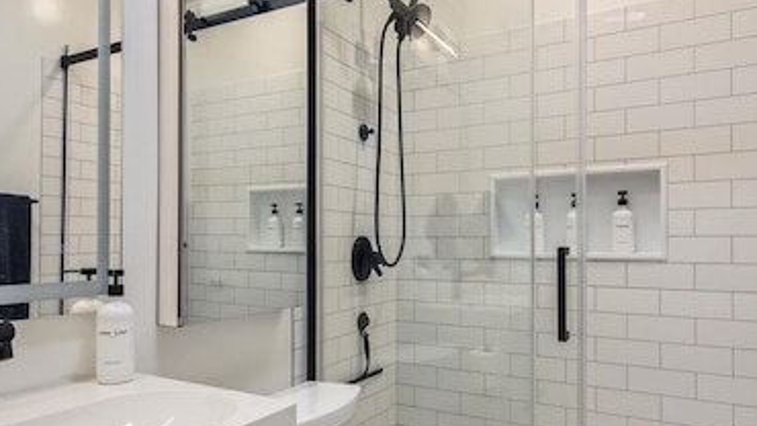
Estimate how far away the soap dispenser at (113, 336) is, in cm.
117.4
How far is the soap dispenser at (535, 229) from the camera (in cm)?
206.1
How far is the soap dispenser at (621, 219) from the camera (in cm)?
213.1
